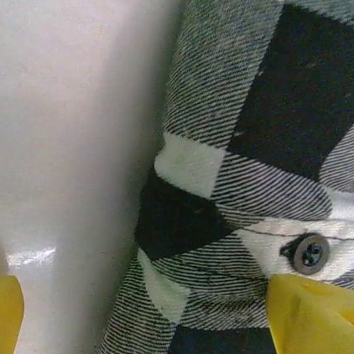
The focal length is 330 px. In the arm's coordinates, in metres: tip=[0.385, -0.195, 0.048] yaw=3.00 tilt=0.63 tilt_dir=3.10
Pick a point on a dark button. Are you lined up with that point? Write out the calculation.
Dark button: pixel (311, 254)
Where the gripper would land, going straight down: (97, 247)
Offset right in the image: about 0.043 m
Offset up in the image: about 0.007 m, ignoring height (the point only appears below the landing spot because of the viewpoint)
Image right, in the arm's axes = (cos(yaw), sin(yaw)) = (cos(3.00), sin(3.00)) = (-0.990, 0.141)
Image up, in the arm's axes = (-sin(yaw), cos(yaw)) = (-0.141, -0.990)
Move = offset right * image right + offset up * image up = 0.043 * (-0.990, 0.141) + 0.007 * (-0.141, -0.990) = (-0.044, -0.001) m
Target = tip + move = (0.385, -0.195) + (-0.044, -0.001) = (0.341, -0.196) m
Length of the move = sqrt((-0.044)^2 + (-0.001)^2) = 0.044 m
Lined up (within 0.02 m)? 0.044 >= 0.02, so no
